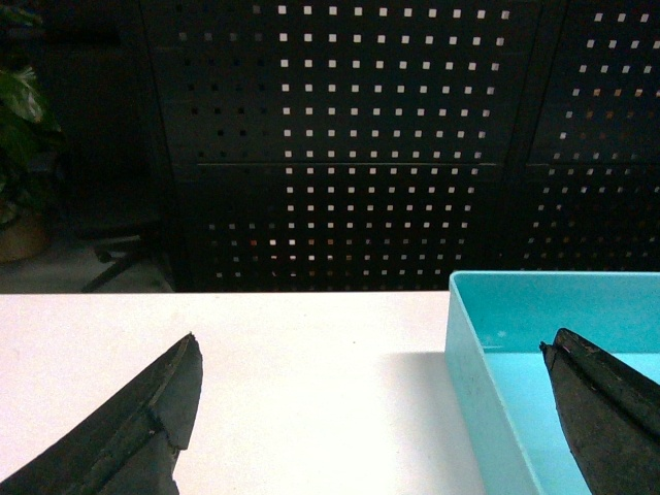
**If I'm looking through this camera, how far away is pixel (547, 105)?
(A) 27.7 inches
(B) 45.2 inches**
A

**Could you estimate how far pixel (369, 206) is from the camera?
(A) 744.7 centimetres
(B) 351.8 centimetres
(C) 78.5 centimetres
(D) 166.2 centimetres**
C

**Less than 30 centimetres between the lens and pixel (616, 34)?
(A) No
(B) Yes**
A

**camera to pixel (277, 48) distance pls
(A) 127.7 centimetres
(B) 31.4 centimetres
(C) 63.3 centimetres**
C

